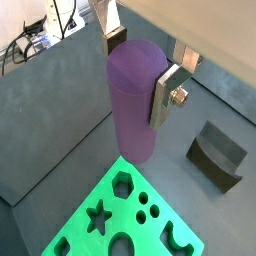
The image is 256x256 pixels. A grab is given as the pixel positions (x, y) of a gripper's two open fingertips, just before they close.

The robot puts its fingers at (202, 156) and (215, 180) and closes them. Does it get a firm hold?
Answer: No

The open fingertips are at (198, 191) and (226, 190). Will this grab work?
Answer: No

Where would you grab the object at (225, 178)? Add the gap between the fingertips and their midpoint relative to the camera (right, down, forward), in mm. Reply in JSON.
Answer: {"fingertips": [[210, 181], [225, 166]], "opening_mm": 58, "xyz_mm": [234, 85, 391]}

